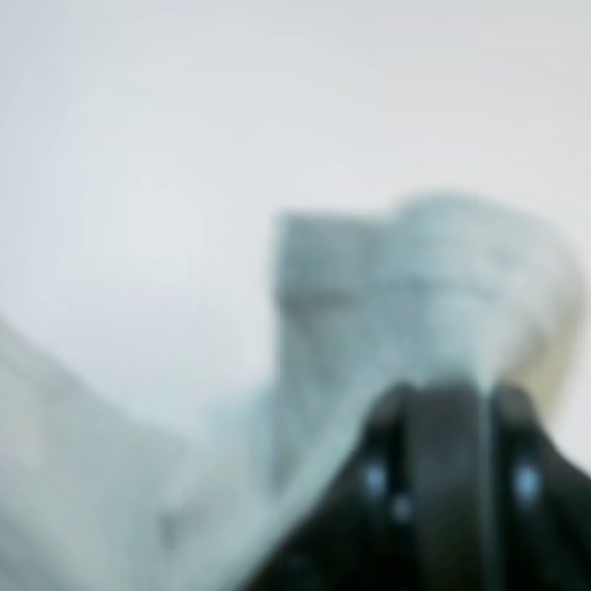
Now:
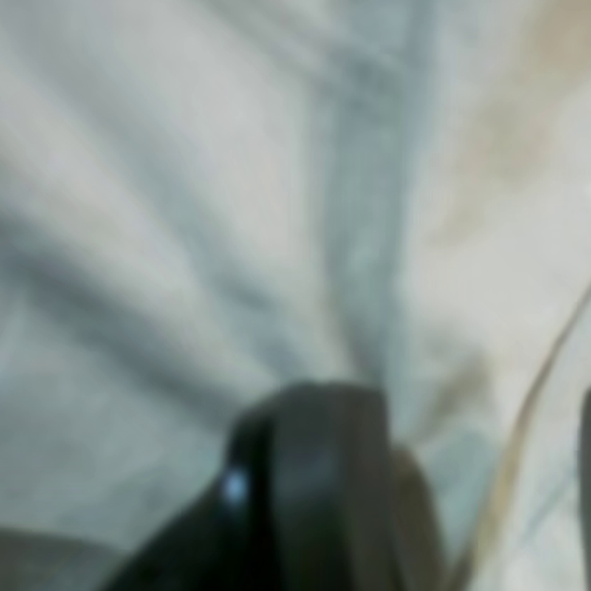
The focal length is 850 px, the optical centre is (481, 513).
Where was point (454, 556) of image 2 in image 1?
out of view
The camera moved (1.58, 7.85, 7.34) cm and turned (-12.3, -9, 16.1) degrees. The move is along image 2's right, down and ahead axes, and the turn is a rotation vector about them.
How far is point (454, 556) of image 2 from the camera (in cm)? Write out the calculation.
Match in image 1: out of view, so can't triangulate
Depth by eye ≈ 12.1 cm
